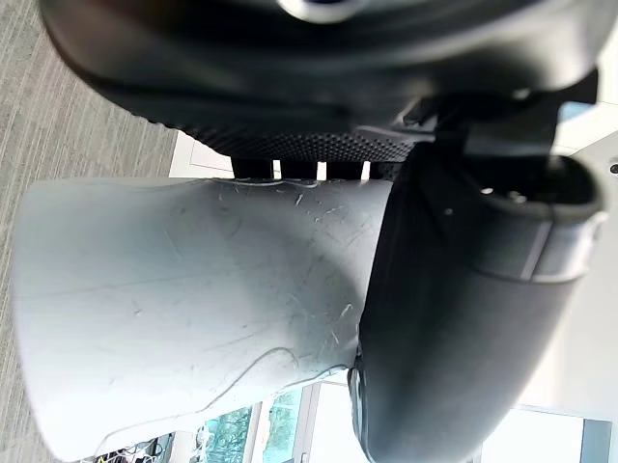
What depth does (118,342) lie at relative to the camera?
6.1 centimetres

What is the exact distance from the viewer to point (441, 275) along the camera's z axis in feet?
0.163

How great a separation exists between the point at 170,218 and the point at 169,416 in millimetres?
47

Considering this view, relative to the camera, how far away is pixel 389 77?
0.043 m

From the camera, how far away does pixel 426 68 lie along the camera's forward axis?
0.137 feet

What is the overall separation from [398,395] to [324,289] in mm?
31

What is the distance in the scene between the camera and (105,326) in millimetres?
60

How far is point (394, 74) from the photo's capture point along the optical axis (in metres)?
0.043

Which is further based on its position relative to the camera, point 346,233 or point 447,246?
point 346,233

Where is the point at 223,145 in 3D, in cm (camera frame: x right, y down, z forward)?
(-2.6, -2.6, 7.6)

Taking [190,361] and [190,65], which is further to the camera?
[190,361]

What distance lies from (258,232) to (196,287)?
0.065 ft

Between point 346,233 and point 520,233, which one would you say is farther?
point 346,233

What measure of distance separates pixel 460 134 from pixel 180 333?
2.73 inches

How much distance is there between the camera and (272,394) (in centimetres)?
7.7

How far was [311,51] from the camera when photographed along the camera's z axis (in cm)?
4.0

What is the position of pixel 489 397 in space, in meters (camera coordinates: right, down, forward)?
(0.033, 0.031, 0.057)

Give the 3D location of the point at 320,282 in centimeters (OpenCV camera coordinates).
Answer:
(-0.1, 1.1, 7.9)

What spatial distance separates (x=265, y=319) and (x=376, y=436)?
40mm

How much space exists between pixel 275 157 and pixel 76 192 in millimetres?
50

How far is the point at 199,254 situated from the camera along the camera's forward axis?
69 millimetres
